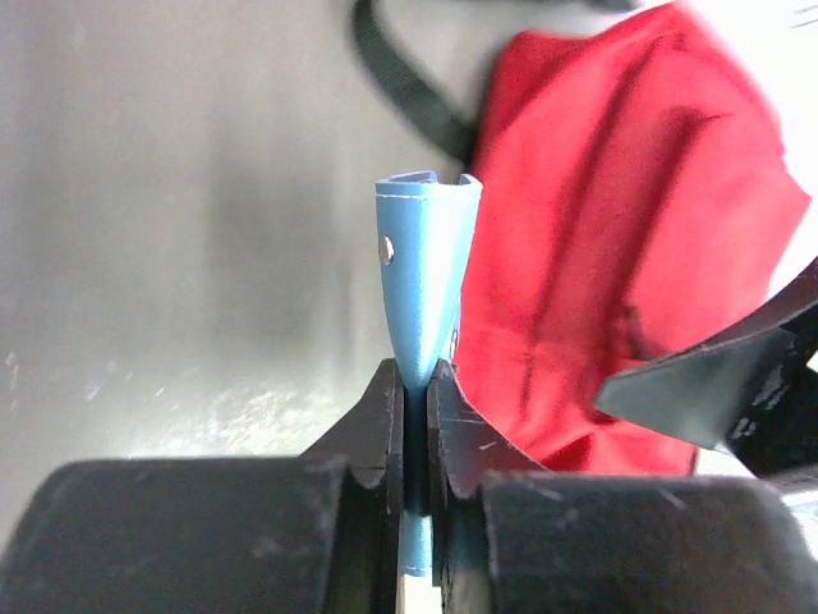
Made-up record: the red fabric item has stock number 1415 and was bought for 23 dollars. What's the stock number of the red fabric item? 1415
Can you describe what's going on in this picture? A gripper with dark jaws is pinching a folded or rolled light blue item with pale stitching along its top edge. Behind it is a smooth grey surface with some shiny reflections. A bright red fabric item lies on the right, with a dark strap-like strip near its top.
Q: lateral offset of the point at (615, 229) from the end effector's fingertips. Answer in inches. right 4 in
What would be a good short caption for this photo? Gripper pinching a folded blue item
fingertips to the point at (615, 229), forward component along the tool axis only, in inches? 5 in
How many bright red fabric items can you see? There is one bright red fabric item.
